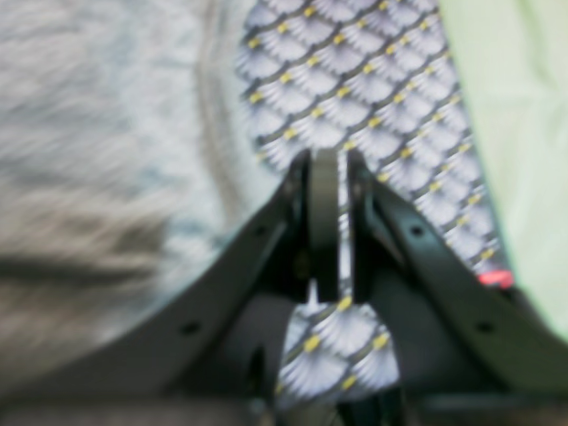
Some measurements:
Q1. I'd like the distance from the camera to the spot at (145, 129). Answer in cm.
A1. The camera is 19.2 cm from the spot at (145, 129).

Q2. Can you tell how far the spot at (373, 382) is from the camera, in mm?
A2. Close to 190 mm.

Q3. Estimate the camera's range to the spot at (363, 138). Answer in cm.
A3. The spot at (363, 138) sits about 23.4 cm away.

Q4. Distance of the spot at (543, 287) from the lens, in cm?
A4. It's roughly 24.9 cm from the lens.

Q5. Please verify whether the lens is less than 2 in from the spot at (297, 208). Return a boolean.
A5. false

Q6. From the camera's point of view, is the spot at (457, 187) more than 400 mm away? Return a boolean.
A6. false

